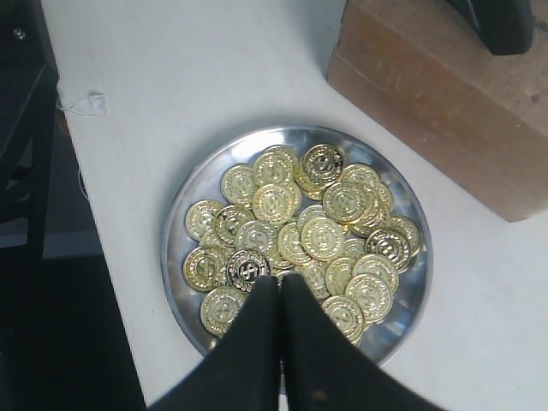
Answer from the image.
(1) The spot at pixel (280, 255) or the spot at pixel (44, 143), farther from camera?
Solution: I think the spot at pixel (44, 143).
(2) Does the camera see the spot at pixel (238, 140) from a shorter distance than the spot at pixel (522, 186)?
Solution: No
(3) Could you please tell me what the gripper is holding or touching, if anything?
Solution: Nothing that can be seen
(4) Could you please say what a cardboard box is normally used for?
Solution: Storing or shipping things
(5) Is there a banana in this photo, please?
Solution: No, there is no banana in view.
